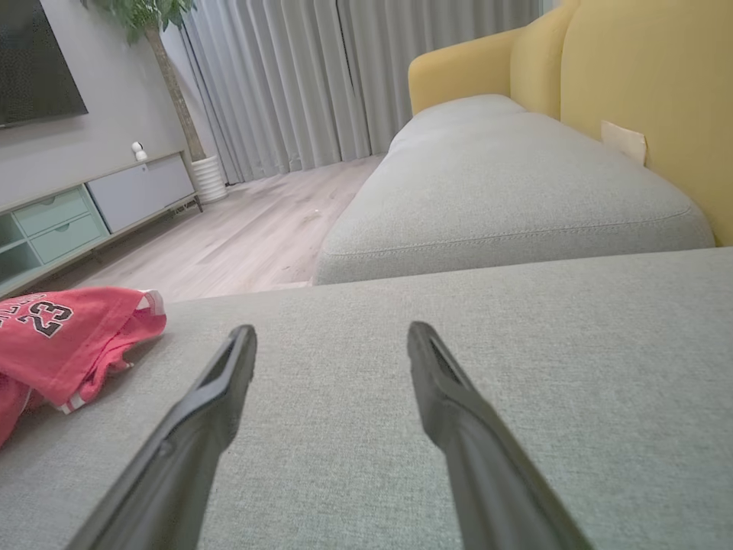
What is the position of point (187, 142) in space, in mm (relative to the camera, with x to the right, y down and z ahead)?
(-1545, -1147, 3194)

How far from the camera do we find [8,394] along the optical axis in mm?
236

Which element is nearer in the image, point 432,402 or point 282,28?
point 432,402

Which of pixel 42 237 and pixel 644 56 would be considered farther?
pixel 42 237

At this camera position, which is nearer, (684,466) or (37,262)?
(684,466)

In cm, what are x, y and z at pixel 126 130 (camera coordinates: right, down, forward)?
(-184.6, -112.2, 279.1)

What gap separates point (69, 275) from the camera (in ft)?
7.019

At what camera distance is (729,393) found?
0.188m

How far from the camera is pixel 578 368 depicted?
0.220 metres

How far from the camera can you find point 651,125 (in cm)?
71.4

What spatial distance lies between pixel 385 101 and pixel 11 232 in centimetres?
293.4

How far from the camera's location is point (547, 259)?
1.737 feet

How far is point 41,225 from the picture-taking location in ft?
5.795

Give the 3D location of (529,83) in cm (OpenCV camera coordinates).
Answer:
(68.8, -81.0, 172.8)

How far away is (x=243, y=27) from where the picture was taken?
339.4 centimetres

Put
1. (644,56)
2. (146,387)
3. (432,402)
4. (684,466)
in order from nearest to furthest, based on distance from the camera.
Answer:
(432,402) → (684,466) → (146,387) → (644,56)

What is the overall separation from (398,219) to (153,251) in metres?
2.078

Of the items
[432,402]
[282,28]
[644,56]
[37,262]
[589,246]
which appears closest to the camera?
[432,402]

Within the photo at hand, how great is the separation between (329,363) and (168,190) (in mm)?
2870

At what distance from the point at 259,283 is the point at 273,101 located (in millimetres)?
2795

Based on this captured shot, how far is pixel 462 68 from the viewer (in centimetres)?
249.3

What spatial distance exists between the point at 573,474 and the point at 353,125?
12.255ft

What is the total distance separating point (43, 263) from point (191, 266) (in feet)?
2.603
